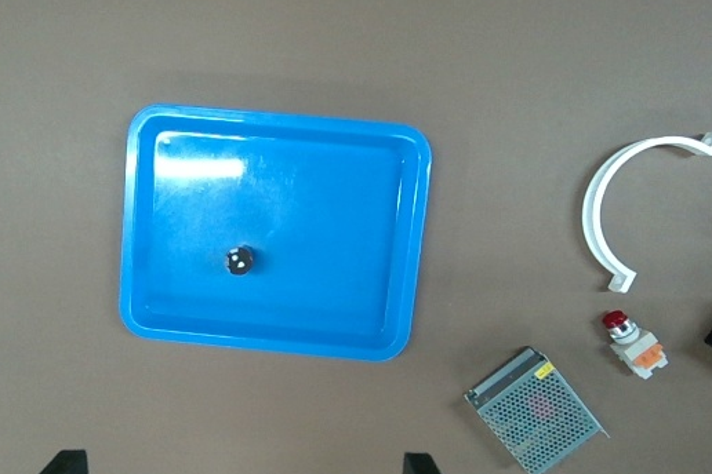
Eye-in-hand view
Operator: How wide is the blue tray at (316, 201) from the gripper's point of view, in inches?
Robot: Just about 13.1 in.
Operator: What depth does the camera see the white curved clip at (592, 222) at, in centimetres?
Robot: It's about 59.5 cm away.
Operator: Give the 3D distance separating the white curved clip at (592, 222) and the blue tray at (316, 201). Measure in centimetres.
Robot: approx 31.0 cm
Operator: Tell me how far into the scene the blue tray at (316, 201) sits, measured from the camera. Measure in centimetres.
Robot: Depth: 61.9 cm.
